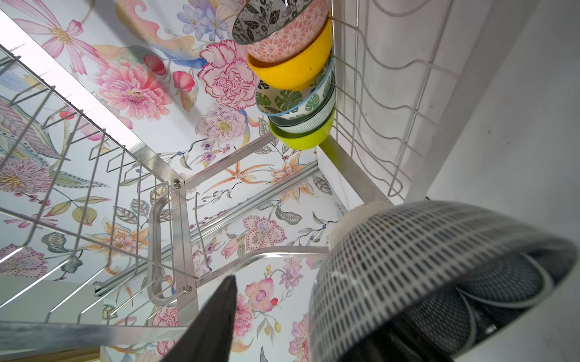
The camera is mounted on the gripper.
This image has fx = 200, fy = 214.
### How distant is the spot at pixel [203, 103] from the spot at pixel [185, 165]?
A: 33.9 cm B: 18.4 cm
B: 18.4 cm

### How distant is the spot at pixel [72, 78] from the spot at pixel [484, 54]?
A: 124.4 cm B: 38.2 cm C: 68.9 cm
B: 38.2 cm

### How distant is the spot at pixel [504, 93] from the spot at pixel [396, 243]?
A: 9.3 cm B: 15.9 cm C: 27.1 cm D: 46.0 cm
B: 15.9 cm

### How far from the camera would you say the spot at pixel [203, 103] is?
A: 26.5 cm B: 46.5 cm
B: 46.5 cm

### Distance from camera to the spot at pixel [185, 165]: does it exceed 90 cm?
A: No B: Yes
A: No

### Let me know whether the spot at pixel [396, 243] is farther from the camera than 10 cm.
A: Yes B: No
B: No

